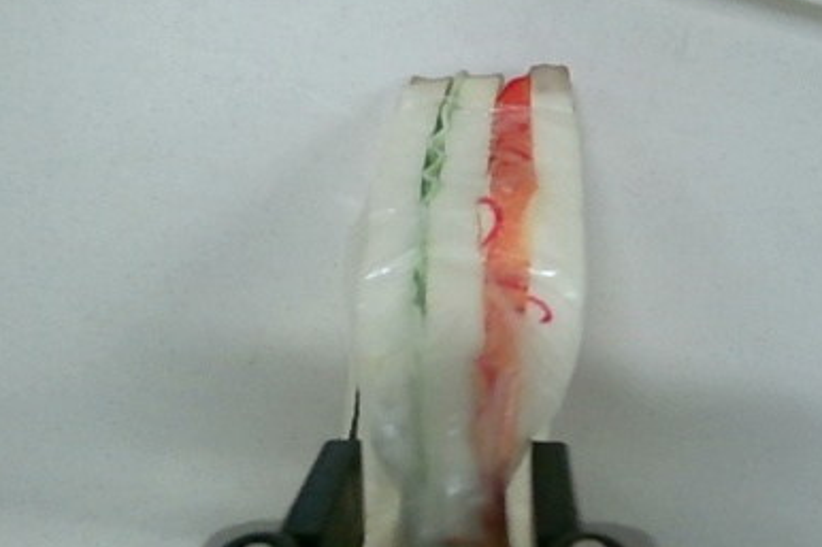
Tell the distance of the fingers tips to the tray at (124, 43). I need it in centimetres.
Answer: 15.2 cm
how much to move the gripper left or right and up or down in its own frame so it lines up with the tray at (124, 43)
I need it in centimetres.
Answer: 9.4 cm left and 8.9 cm up
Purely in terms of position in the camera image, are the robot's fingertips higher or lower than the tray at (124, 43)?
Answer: lower
